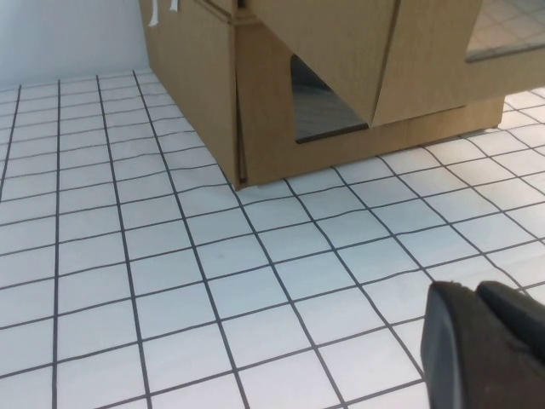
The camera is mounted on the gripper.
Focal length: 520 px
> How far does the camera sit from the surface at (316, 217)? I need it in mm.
Maybe 409 mm.
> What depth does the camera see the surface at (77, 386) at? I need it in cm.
About 28.6 cm.
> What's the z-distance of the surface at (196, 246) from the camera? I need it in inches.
Its depth is about 15.1 in.
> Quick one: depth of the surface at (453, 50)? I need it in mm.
Somewhere near 239 mm.
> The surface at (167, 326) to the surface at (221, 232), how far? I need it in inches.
~3.9 in
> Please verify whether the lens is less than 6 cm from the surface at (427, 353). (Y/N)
N.
